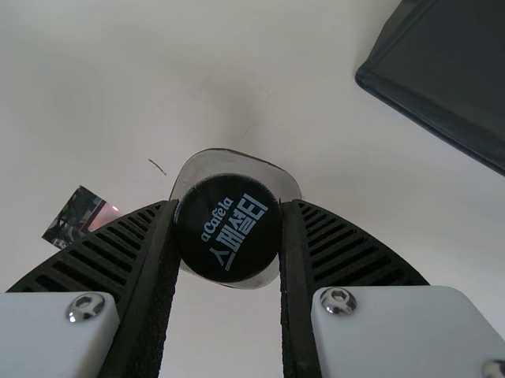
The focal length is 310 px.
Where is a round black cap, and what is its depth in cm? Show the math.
Position in the image: (229, 216)
Opposite edges: (228, 174), (228, 282)
Size in pixels = 282 - 174 = 108 px
Real size ≈ 3.8 cm
Distance = focal length × real size / size in pixels = 310 × 3.8 / 108 = 10.9 cm
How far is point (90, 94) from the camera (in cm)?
30.3
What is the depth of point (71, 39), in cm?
30.6
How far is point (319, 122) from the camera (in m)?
0.315
